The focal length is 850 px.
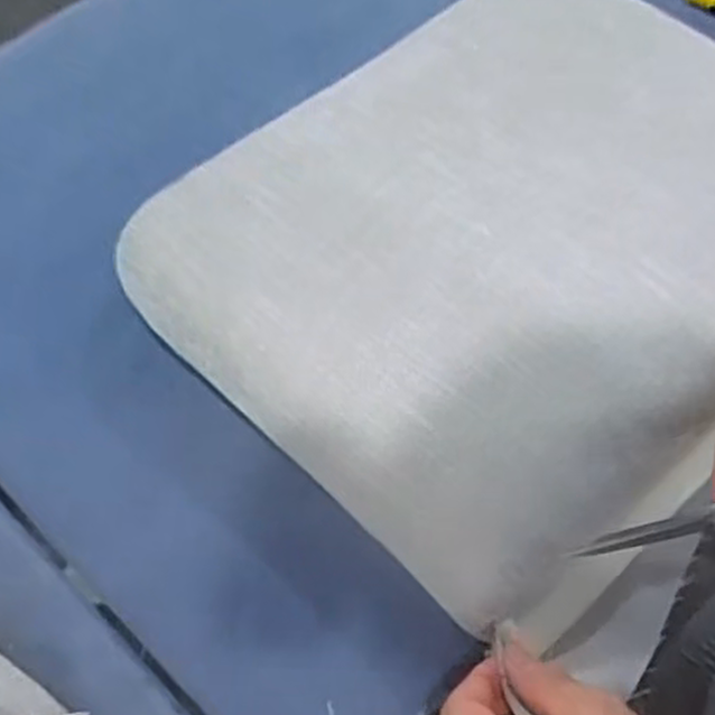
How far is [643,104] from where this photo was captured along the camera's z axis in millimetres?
580

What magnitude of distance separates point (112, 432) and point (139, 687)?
0.193 m

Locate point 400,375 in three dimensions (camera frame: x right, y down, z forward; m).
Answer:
(0.026, 0.011, 0.487)

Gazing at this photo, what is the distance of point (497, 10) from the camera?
662mm

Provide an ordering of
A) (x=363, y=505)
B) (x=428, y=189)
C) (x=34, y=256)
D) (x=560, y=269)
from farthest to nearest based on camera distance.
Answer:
1. (x=34, y=256)
2. (x=428, y=189)
3. (x=560, y=269)
4. (x=363, y=505)

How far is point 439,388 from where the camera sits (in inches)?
18.71

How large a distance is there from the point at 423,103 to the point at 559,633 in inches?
14.72

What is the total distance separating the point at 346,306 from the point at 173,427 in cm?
14.4

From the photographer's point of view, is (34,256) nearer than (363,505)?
No

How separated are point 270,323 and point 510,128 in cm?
21.4

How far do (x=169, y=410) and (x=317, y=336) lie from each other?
0.412 ft

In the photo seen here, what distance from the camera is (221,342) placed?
53.4cm

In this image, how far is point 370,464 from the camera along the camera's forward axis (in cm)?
46.1

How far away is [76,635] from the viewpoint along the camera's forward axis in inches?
18.51

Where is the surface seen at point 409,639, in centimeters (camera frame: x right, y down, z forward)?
(3.0, 15.9, 47.5)

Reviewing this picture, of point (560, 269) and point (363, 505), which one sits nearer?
point (363, 505)

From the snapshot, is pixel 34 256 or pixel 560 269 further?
pixel 34 256

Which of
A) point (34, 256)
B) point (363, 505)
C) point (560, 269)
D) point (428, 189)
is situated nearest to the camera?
point (363, 505)

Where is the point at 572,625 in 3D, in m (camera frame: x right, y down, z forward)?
(0.118, 0.148, 0.449)

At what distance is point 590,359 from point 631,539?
0.134 m

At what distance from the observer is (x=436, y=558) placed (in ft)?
1.416

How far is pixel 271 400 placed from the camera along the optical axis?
50.7cm

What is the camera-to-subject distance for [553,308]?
50.0 centimetres
